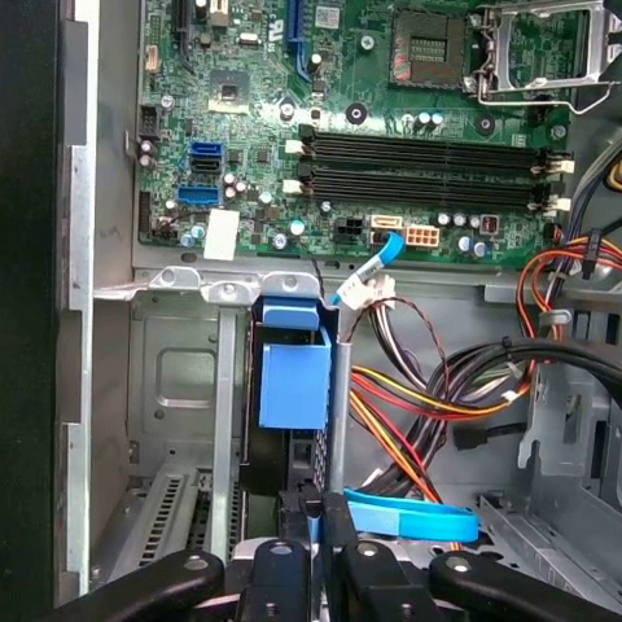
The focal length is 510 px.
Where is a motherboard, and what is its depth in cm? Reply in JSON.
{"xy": [323, 119], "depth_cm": 28.8}
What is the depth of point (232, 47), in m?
0.282
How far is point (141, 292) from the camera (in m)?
0.153
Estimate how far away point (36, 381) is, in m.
0.136
